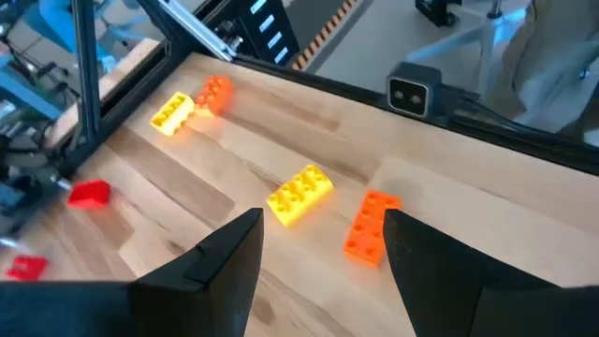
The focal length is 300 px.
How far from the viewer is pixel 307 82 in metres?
0.41

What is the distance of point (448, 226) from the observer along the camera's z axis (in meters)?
0.26

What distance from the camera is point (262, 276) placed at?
29.4cm

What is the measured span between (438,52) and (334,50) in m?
0.56

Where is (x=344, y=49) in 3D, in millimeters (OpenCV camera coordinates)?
(244, -684, 1693)

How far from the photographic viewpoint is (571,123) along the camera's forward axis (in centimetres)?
110.5

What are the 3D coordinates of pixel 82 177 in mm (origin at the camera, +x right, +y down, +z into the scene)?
(-341, 9, 469)

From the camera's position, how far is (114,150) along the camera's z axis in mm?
478

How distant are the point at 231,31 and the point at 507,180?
21.52 inches

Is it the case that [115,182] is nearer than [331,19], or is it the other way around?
[115,182]

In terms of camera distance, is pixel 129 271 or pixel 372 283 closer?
pixel 372 283

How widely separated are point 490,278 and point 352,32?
1898 mm

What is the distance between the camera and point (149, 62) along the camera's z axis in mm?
549

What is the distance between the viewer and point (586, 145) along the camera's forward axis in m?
0.26

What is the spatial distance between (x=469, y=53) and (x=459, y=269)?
1.63 m

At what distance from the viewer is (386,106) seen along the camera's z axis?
34.6cm

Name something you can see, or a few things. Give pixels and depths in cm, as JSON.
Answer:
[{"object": "orange brick", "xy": [369, 227], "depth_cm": 26.4}, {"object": "yellow brick", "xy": [299, 195], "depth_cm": 30.5}]

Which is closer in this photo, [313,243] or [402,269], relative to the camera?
[402,269]
